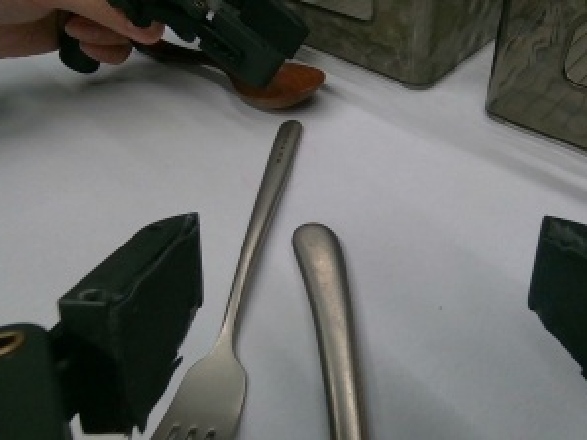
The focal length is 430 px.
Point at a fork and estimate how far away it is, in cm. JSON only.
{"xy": [201, 417], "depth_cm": 13.2}
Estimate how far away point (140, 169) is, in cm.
22.4
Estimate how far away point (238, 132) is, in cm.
23.6
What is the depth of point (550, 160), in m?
0.192
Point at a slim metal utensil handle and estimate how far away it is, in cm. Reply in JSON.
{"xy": [317, 246], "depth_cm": 17.1}
